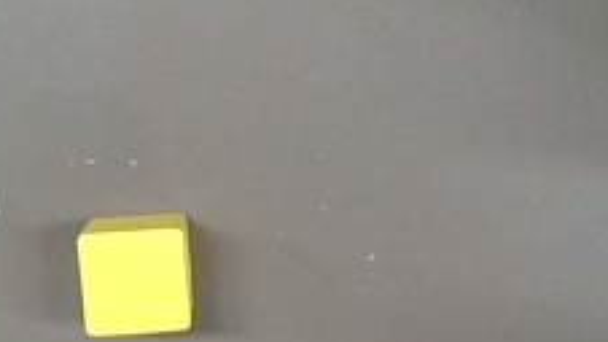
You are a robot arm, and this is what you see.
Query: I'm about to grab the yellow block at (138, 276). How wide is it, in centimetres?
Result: 5.0 centimetres
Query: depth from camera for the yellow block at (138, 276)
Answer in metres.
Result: 0.484 metres
